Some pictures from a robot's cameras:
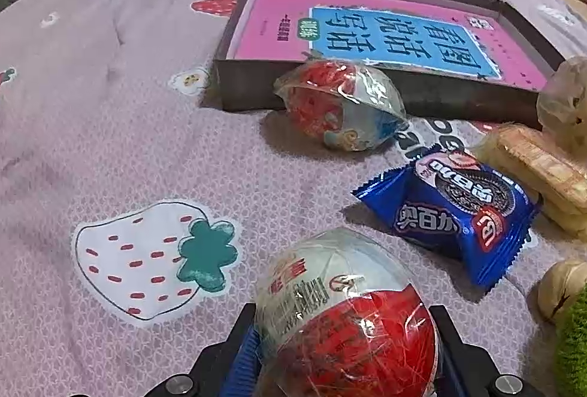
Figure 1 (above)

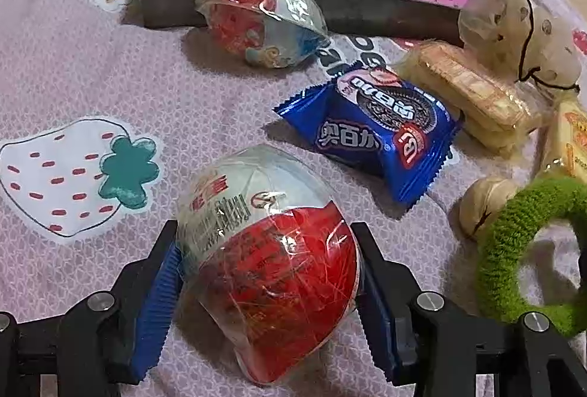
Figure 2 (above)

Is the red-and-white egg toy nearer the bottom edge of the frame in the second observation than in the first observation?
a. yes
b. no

b. no

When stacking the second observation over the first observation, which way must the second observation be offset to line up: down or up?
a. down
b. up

a. down

